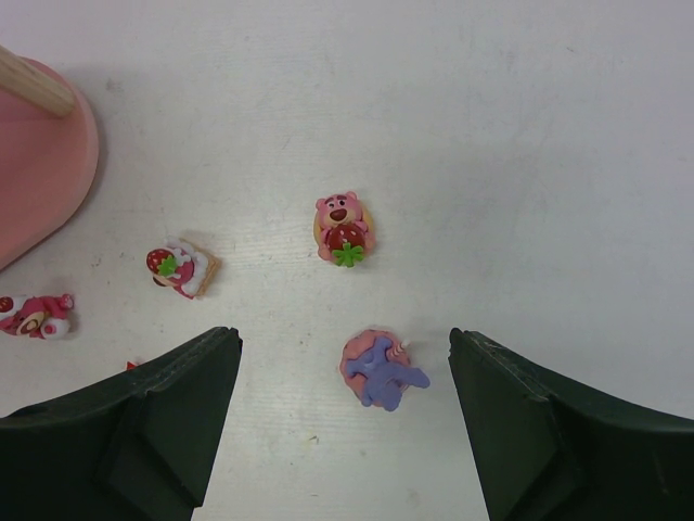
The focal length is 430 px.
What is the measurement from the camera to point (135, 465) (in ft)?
0.25

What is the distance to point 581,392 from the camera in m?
0.09

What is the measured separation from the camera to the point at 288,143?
1.313ft

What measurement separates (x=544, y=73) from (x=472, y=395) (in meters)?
0.37

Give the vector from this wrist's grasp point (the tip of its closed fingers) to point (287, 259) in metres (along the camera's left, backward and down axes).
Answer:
(0.049, -0.243, -0.018)

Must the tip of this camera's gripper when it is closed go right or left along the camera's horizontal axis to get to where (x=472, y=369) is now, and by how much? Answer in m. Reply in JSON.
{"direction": "right", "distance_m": 0.039}

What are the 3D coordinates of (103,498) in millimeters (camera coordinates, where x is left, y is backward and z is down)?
(39, -69, 39)

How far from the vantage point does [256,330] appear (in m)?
0.39

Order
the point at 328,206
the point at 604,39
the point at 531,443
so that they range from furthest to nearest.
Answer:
the point at 604,39 > the point at 328,206 > the point at 531,443

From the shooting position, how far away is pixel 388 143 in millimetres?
393

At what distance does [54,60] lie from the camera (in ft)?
1.39

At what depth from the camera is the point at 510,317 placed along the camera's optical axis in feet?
1.23

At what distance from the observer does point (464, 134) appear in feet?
1.27

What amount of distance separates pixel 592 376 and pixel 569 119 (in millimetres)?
227

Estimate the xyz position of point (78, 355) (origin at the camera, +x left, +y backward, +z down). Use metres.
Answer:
(0.253, -0.402, 0.091)

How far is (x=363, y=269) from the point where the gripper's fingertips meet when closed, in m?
0.24

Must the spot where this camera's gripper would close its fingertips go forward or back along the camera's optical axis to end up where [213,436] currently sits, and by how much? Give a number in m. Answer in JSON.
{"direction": "back", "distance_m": 0.028}

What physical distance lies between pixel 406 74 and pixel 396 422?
317 mm

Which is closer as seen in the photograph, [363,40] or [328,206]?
[328,206]

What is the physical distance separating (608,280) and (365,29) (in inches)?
12.51

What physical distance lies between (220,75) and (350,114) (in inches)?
5.24

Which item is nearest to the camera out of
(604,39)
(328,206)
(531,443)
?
(531,443)

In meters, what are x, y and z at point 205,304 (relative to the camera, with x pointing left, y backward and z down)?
(0.129, -0.395, 0.042)

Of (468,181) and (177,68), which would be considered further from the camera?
(177,68)

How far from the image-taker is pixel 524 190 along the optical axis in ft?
1.25

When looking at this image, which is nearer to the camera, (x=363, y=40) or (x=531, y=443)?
(x=531, y=443)

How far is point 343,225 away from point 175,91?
0.734 feet
